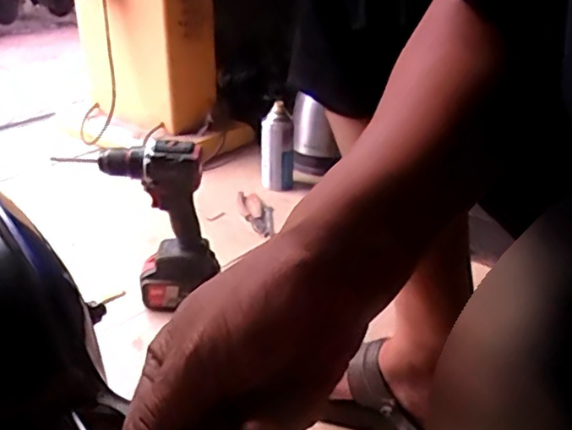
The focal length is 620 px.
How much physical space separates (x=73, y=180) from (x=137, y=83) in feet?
0.926

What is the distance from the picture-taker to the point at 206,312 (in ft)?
0.909

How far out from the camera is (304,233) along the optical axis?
291mm

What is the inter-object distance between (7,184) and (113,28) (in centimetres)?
41.7

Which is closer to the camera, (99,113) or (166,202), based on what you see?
(166,202)

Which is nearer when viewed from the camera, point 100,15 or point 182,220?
point 182,220

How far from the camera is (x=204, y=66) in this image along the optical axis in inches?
54.53

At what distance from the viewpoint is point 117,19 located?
1.370 metres

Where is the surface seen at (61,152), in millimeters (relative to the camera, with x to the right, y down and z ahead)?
(-537, -148, 1466)

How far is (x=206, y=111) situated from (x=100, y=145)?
0.885ft

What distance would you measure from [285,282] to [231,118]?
1215mm

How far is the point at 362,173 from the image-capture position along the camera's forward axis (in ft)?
1.063

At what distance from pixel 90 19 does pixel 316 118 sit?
0.543 meters

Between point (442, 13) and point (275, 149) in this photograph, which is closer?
point (442, 13)

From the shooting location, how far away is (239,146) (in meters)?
1.447

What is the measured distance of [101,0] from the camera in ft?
4.344

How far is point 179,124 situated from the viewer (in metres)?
1.360

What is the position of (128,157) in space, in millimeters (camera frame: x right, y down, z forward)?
(-210, -77, 816)

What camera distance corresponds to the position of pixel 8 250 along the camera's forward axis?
36.7 centimetres

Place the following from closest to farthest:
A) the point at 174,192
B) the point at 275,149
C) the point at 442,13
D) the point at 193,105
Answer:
1. the point at 442,13
2. the point at 174,192
3. the point at 275,149
4. the point at 193,105

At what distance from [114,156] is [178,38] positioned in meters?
0.570

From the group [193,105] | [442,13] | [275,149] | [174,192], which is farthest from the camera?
[193,105]

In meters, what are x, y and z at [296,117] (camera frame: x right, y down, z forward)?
(0.023, -0.209, 1.320)
